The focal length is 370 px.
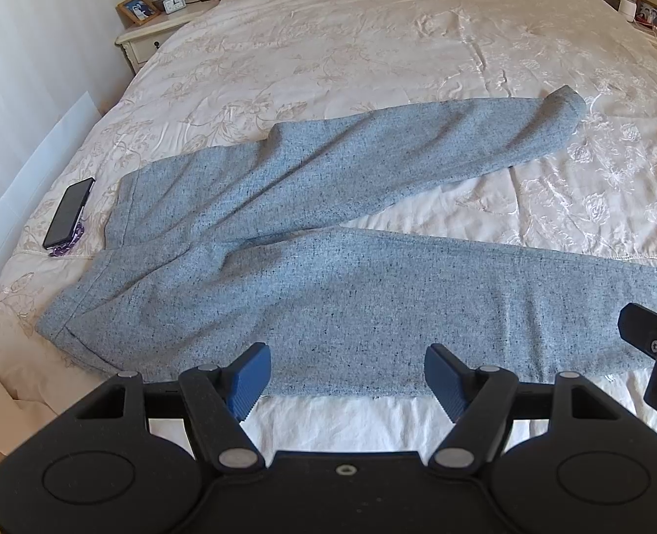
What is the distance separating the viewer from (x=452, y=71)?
0.65 meters

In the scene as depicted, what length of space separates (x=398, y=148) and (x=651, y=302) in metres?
0.43

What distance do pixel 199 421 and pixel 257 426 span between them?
0.964ft

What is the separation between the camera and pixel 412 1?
3.106ft

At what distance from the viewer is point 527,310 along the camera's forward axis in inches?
14.59

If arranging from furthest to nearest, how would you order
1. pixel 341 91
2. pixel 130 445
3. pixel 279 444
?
pixel 341 91
pixel 279 444
pixel 130 445

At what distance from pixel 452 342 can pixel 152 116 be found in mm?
728

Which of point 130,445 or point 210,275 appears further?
point 210,275

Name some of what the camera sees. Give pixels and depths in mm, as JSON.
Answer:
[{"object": "cream embroidered bed", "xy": [394, 43], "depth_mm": 750}]

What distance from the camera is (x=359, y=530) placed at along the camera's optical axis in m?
0.04

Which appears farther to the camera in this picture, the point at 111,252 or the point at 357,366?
the point at 111,252

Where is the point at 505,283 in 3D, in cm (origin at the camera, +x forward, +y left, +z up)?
(39.1, -20.6, -1.9)

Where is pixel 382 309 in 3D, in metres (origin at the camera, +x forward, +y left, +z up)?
(0.394, -0.059, -0.046)

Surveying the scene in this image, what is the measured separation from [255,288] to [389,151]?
284 millimetres

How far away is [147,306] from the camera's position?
0.40 m

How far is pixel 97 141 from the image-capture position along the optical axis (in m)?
0.67

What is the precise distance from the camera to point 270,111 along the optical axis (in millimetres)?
621

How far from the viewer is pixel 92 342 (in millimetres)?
381
